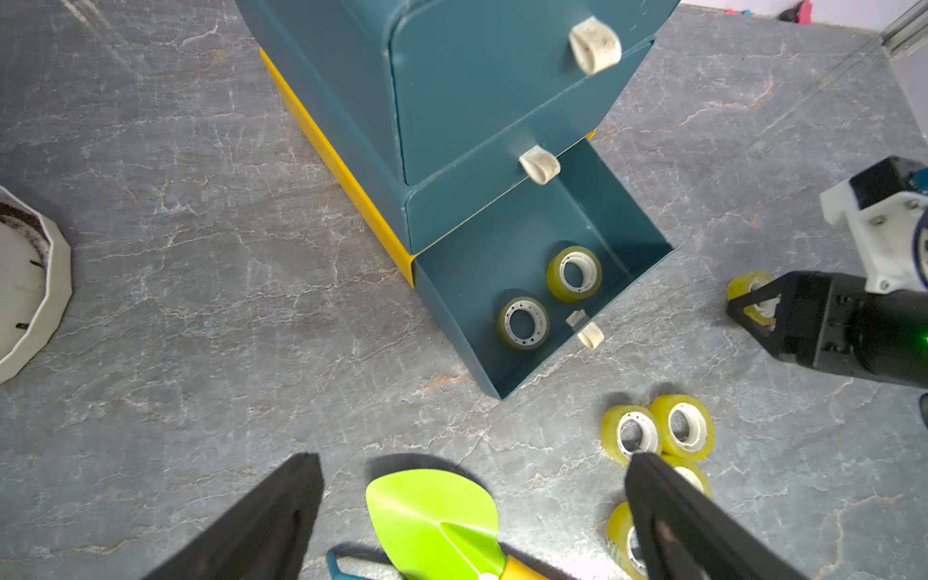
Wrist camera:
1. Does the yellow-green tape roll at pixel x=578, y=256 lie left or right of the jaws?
right
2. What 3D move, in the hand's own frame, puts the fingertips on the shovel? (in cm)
left: 2.6 / down: 16.1 / forward: 8.1
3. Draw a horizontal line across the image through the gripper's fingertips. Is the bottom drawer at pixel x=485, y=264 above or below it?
above
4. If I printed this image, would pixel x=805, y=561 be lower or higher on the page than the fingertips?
lower
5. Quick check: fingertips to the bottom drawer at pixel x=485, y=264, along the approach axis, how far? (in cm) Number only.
21.5
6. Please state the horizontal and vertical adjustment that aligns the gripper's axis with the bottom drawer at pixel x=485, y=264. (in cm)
right: 1.6 / down: 3.2
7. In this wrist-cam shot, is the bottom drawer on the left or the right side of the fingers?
right
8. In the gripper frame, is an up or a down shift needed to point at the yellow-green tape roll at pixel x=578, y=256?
down
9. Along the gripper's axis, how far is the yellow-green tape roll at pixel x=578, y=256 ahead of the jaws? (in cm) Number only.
21.7
